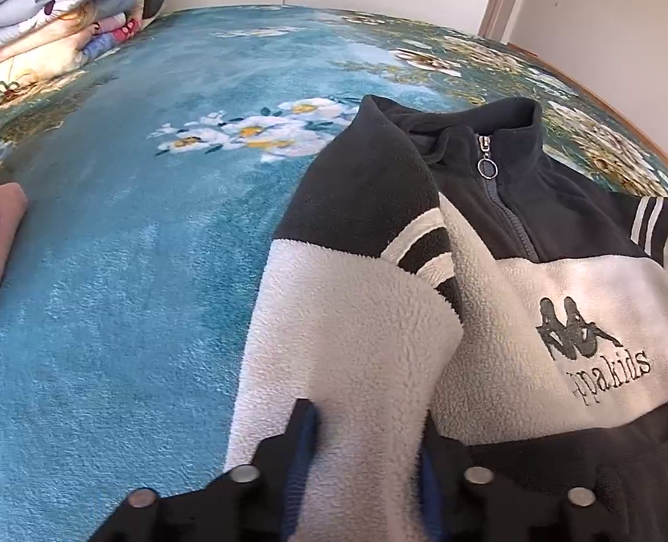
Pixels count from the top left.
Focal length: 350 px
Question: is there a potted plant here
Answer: no

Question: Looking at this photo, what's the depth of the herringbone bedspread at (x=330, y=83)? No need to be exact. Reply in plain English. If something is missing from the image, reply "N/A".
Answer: N/A

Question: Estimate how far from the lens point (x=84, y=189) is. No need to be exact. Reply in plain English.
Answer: About 26cm from the camera.

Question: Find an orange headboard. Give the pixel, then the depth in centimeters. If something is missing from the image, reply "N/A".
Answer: N/A

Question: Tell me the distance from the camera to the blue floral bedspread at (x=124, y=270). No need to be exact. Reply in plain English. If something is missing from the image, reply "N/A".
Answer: Somewhere near 20cm.

